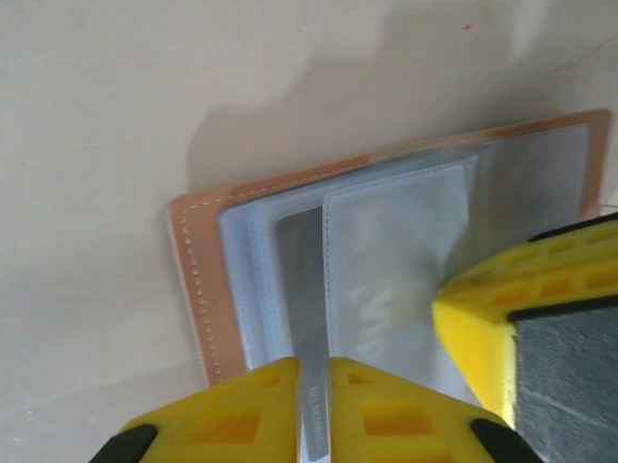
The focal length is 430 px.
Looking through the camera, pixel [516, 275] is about 0.127 metres away.
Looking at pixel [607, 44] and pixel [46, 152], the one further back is pixel [607, 44].
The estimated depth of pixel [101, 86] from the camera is 0.090 metres.
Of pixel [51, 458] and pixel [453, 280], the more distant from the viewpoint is pixel [453, 280].
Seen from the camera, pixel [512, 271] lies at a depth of 0.130 metres.
